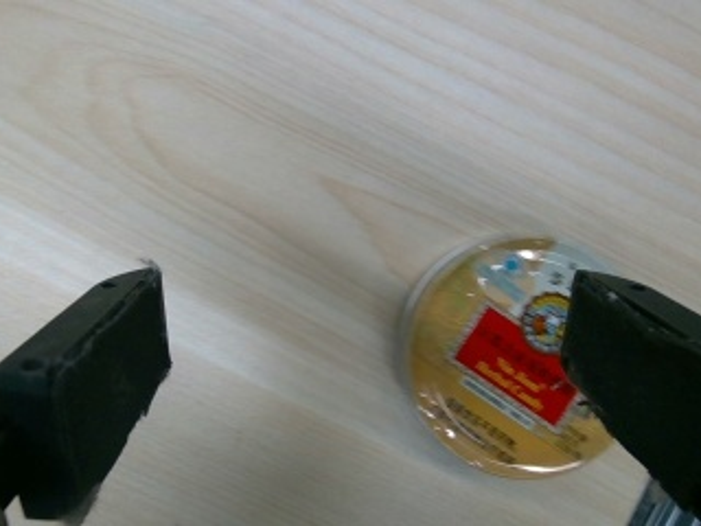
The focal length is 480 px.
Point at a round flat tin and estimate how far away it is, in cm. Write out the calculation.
Pixel: (507, 358)
Opposite edges: (494, 239), (511, 475)
Apparent size = sqrt((511 - 494)^2 + (475 - 239)^2) = 237 px
Real size: about 6.8 cm
Depth = focal length * real size / apparent size = 480 * 6.8 / 237 = 13.8 cm
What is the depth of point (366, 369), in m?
0.16
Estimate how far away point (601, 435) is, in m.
0.14
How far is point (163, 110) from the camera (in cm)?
15.3
